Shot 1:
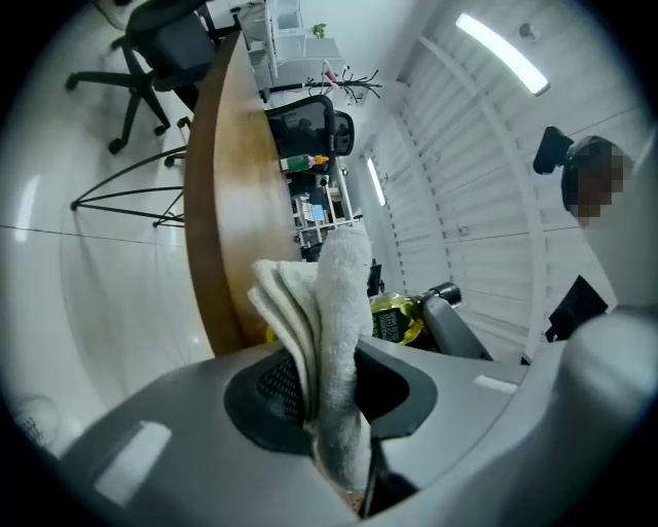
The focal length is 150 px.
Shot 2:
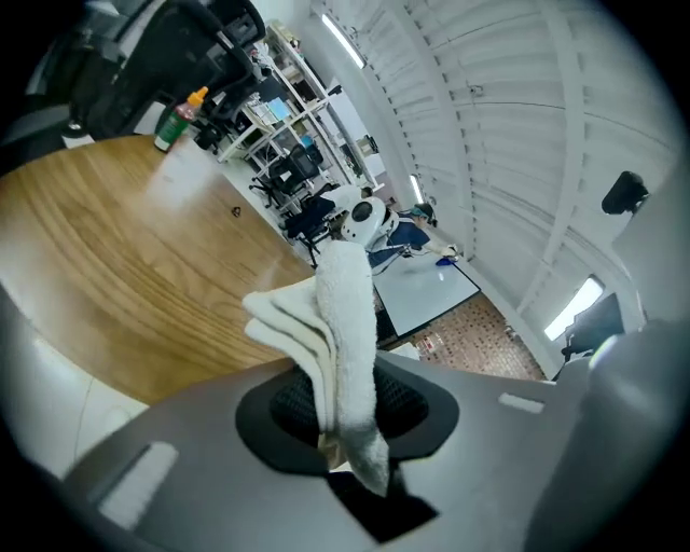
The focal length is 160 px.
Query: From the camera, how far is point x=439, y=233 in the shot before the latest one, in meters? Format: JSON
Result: {"value_m": 2.3}
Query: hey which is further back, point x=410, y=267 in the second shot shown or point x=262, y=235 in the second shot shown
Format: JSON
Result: {"value": "point x=410, y=267 in the second shot shown"}
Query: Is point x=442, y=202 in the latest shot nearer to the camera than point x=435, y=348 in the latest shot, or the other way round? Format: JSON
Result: {"value": "point x=435, y=348 in the latest shot"}
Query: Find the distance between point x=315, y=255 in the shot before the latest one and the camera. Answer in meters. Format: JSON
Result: {"value_m": 2.6}
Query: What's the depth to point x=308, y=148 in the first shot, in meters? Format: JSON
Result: {"value_m": 0.8}
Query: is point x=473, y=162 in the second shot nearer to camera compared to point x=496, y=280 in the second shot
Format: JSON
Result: {"value": true}
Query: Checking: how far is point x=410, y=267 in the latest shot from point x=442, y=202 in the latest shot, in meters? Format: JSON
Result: {"value_m": 2.5}
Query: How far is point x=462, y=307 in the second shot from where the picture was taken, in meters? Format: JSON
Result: {"value_m": 2.6}
